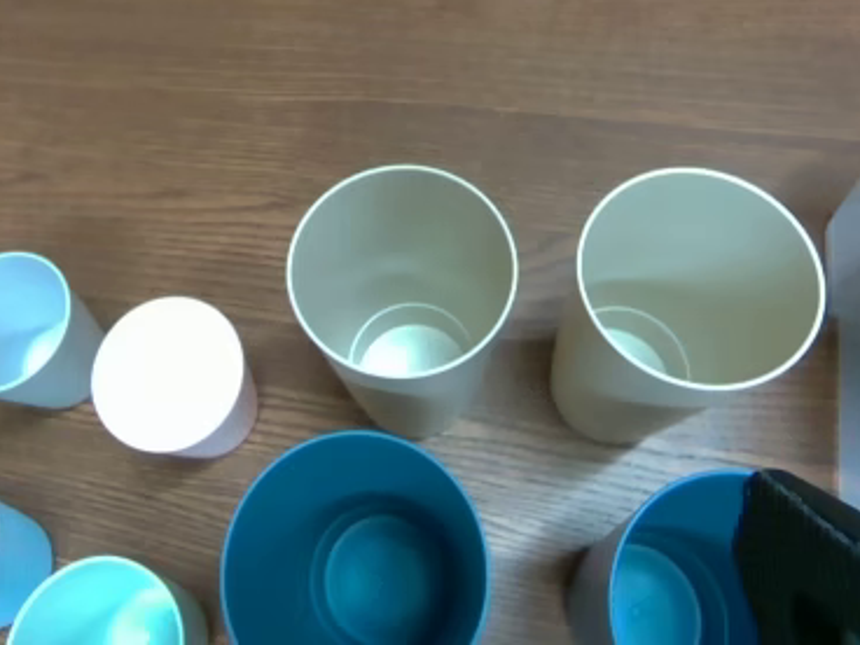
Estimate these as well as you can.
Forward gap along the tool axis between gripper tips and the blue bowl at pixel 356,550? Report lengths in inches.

Around 8.2 in forward.

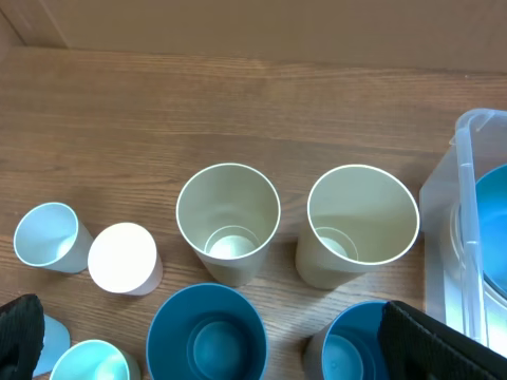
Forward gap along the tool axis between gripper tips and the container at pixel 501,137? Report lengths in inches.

Around 11.1 in forward.

